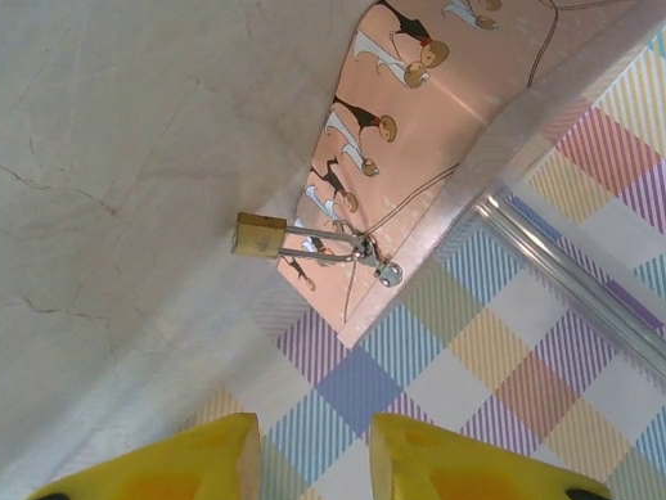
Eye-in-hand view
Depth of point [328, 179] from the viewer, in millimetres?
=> Point [328, 179] sits about 284 mm away.
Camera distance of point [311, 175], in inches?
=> Somewhere near 11.6 in.
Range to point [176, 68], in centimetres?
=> That's 15.2 cm.
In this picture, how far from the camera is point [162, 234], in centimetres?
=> It's about 22.2 cm away.
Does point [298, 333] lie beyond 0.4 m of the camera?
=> yes
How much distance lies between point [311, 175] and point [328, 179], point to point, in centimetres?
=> Roughly 1.4 cm.
